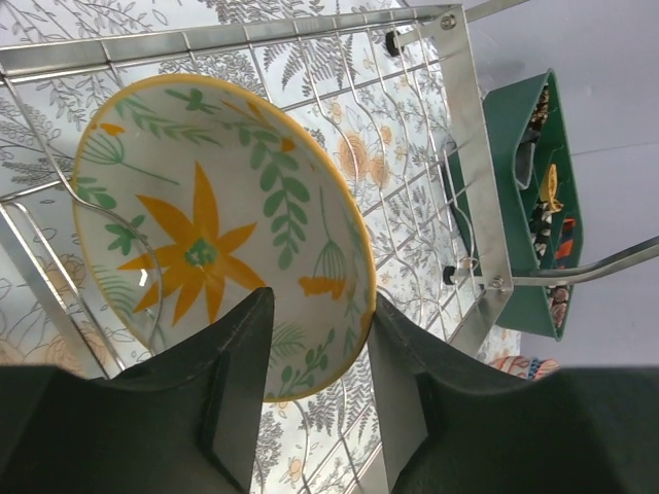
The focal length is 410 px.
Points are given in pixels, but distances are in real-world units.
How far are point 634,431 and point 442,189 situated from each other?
0.462 m

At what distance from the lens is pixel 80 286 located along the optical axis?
7.60 inches

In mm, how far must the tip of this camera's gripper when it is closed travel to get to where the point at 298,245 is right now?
23

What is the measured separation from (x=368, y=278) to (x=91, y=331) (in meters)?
0.149

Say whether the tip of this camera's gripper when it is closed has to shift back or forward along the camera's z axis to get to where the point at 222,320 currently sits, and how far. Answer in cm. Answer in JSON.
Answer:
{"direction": "back", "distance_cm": 4.0}

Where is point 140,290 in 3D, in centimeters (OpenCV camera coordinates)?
(-8.1, 1.8, 18.0)

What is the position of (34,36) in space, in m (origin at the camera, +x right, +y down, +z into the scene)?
(-0.129, -0.096, 0.180)

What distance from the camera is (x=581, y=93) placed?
58.3 cm

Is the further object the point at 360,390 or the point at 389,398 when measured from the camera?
the point at 360,390

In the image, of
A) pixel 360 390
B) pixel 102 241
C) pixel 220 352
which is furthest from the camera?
pixel 360 390

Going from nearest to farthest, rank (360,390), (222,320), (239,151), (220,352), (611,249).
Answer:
(220,352) → (222,320) → (239,151) → (360,390) → (611,249)

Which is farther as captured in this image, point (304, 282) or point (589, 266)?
point (589, 266)

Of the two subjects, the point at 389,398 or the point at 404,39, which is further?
the point at 404,39

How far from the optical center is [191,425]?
0.193 feet

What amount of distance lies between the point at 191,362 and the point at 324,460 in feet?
0.927

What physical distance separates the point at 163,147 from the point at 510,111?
44.9 cm

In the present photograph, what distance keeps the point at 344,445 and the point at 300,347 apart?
8.60 inches

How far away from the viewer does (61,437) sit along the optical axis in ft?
0.112

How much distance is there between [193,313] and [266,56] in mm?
189

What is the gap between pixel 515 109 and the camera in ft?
1.543

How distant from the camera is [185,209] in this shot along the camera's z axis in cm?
17.1

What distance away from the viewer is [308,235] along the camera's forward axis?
15.3 cm

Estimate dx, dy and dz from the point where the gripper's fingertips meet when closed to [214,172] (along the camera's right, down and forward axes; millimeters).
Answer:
(-40, -48, 7)

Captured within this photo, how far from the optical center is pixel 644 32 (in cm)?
46.7

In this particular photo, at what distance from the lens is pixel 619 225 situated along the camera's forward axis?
66.5 centimetres

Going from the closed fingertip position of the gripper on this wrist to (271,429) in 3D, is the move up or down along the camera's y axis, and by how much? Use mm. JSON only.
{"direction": "down", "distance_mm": 106}

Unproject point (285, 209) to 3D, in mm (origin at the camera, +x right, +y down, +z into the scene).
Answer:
(-14, -16, 154)
